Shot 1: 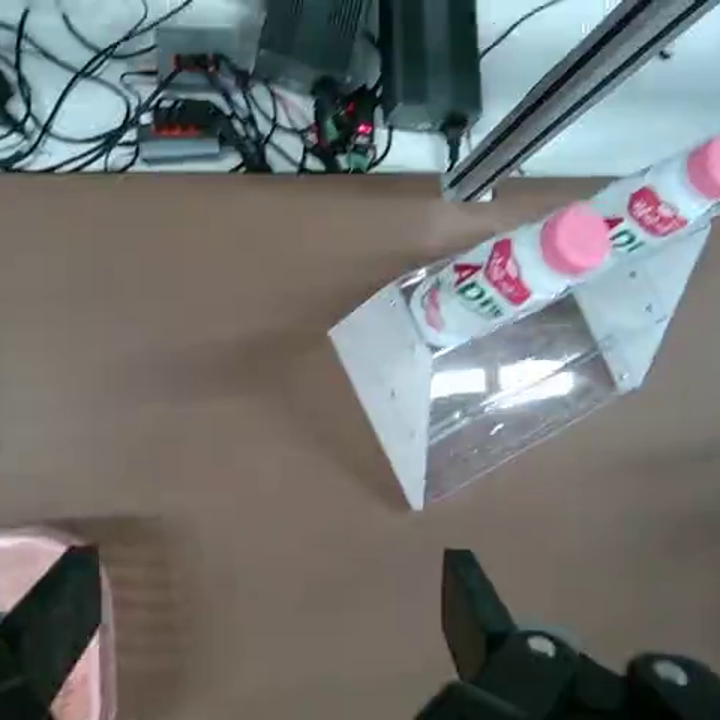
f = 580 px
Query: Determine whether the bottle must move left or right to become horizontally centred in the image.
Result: left
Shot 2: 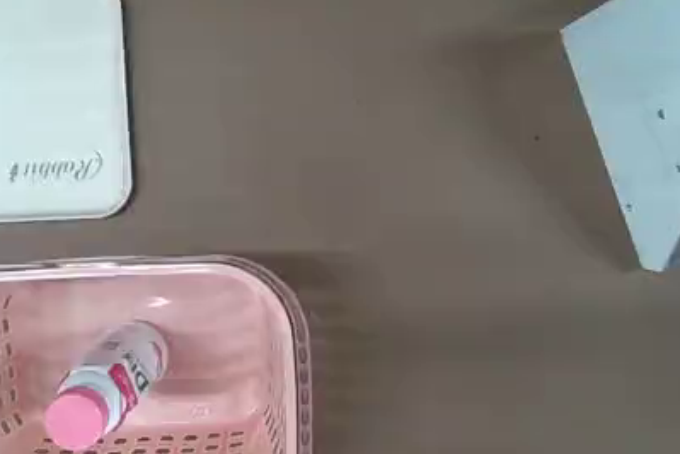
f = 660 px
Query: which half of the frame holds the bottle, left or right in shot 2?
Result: left
